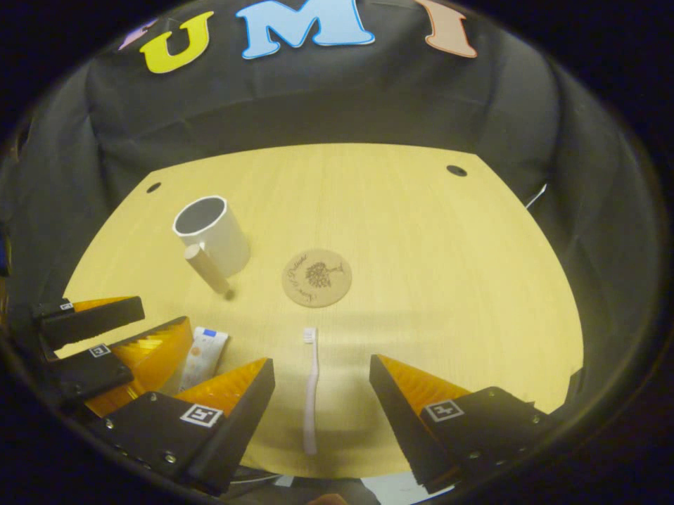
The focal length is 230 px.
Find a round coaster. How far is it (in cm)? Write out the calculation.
Pixel: (318, 270)
Opposite edges: (282, 278), (351, 278)
Span in the image = 351 - 282 = 69 px
Actual span: about 8.6 cm
Distance = focal length * actual span / span in the image = 230 * 8.6 / 69 = 28.7 cm
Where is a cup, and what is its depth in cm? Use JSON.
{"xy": [215, 224], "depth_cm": 22.3}
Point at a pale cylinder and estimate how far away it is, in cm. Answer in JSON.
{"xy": [196, 256], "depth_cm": 19.1}
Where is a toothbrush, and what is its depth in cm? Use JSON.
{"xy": [309, 330], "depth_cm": 23.4}
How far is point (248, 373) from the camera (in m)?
0.114
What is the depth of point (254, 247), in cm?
32.3
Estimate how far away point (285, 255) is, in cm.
31.0
